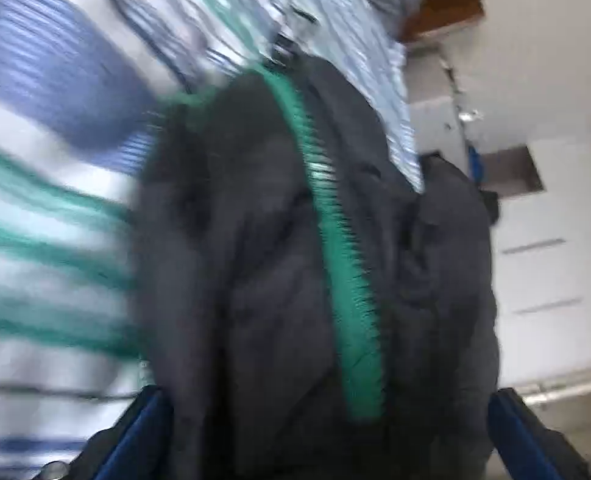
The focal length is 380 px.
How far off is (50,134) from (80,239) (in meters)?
0.033

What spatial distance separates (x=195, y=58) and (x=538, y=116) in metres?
2.848

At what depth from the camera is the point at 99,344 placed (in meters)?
0.090

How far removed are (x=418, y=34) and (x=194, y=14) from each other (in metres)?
1.881

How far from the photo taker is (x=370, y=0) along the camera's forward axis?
115.1 cm

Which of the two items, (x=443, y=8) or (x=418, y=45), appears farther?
(x=418, y=45)

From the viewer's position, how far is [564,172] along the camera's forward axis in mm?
2251

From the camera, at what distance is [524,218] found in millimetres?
2282

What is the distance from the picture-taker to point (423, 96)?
1748 millimetres

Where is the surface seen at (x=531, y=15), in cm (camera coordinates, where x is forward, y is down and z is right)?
(151.4, -131.7, 125.7)

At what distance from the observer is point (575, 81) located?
184.6cm

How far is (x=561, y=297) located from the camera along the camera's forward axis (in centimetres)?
195.5

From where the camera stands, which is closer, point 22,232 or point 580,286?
point 22,232

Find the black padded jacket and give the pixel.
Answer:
(308, 276)

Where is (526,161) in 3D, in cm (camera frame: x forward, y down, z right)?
(252.2, -67.6, 179.1)

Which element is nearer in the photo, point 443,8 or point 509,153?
point 443,8

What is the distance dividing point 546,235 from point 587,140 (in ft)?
3.232

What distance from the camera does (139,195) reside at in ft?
0.377
